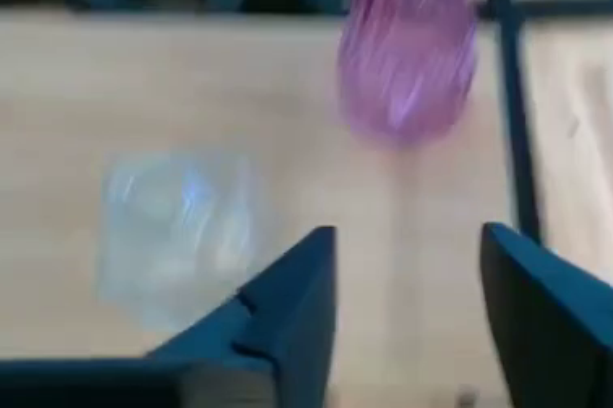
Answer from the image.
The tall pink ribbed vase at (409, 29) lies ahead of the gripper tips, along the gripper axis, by 14.4cm.
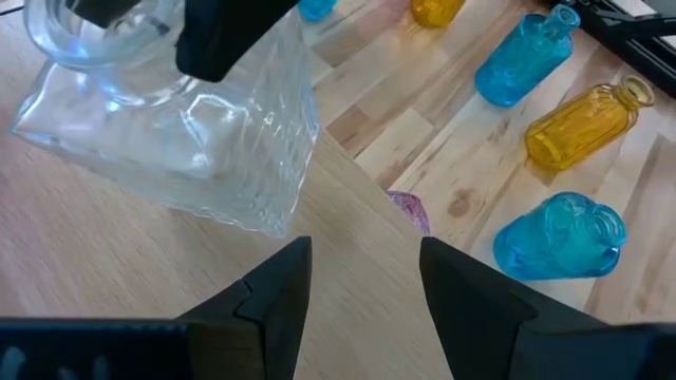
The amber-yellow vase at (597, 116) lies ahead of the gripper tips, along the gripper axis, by 23.6cm.
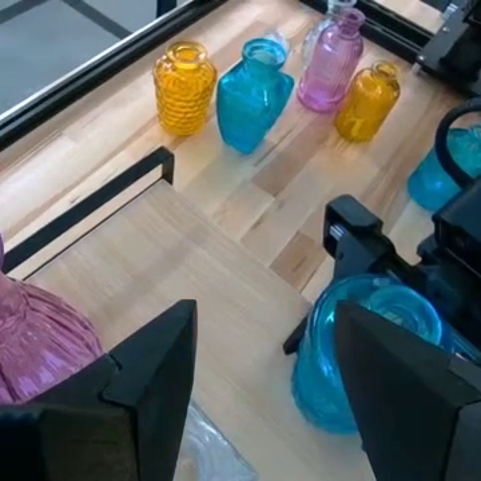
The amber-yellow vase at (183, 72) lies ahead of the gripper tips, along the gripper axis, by 40.5cm.
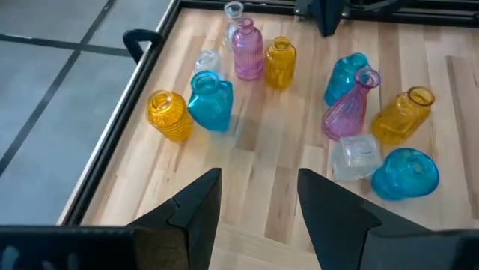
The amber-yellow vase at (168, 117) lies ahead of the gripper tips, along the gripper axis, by 30.0cm.
